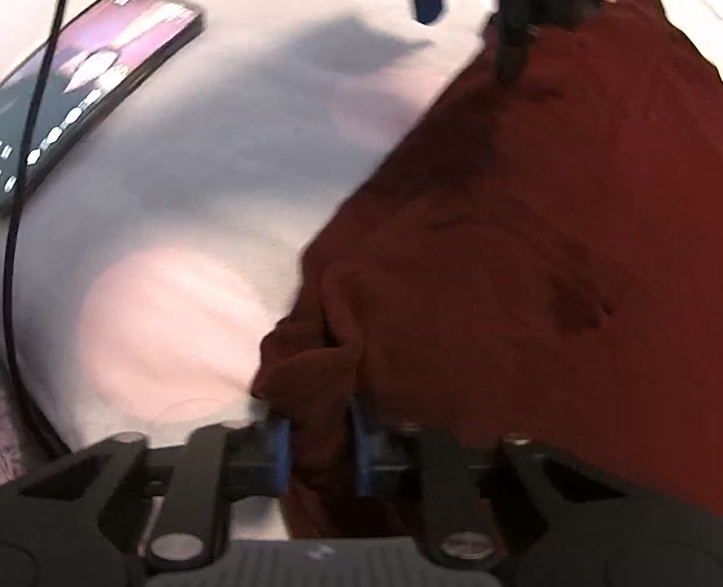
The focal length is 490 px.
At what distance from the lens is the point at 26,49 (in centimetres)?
22.1

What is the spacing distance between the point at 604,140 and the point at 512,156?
6.5cm

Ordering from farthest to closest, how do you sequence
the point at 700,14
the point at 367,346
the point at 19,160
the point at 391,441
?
the point at 700,14 → the point at 19,160 → the point at 367,346 → the point at 391,441

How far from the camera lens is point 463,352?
16.3 cm

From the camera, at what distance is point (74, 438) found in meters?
0.156

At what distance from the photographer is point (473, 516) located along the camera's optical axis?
65 mm

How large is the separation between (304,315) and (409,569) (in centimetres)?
11.8

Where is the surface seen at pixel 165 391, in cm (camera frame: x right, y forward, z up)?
(-7.0, 16.5, -3.6)

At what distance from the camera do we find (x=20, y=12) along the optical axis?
23.5cm

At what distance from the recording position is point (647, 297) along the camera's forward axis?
20.2 centimetres

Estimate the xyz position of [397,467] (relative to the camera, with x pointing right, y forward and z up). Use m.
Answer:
(0.008, 0.095, -0.035)

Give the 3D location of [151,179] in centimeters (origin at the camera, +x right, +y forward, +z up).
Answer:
(-9.1, 19.8, 5.0)

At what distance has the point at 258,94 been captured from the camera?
223mm

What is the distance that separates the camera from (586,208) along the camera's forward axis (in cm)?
21.3

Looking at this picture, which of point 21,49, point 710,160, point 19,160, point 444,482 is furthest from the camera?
point 710,160

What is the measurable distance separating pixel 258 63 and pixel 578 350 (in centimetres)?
20.5

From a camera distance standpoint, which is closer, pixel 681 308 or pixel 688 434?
pixel 688 434

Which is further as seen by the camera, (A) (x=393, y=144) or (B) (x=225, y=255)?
(A) (x=393, y=144)

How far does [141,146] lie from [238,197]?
0.057 m

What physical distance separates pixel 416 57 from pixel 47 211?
203 millimetres

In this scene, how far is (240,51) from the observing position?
0.233 metres

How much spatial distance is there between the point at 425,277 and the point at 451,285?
10 millimetres

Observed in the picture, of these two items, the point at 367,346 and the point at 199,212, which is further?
the point at 199,212
